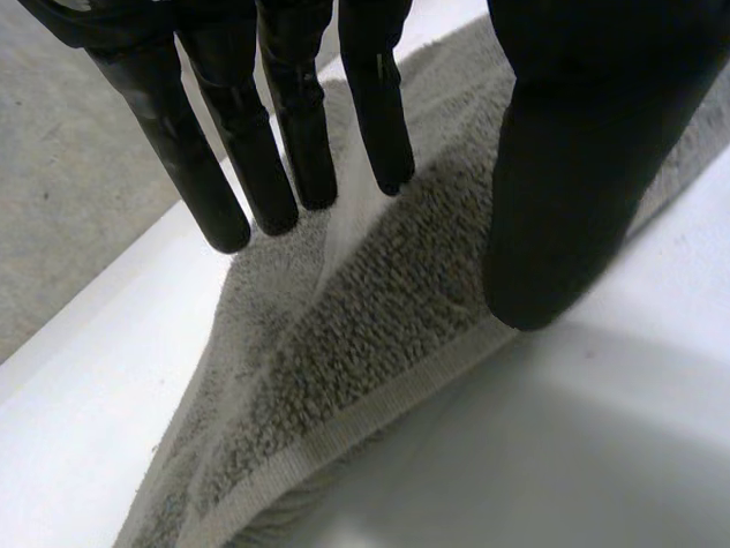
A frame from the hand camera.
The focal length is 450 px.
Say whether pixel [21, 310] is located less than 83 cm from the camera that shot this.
Yes.
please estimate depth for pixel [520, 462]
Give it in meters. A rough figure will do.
0.16 m.
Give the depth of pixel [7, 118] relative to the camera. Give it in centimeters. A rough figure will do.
48 cm.
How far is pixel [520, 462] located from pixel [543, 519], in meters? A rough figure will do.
0.02 m.
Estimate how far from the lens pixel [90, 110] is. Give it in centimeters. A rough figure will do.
52 cm.
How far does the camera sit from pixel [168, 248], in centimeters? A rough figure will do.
46 cm.
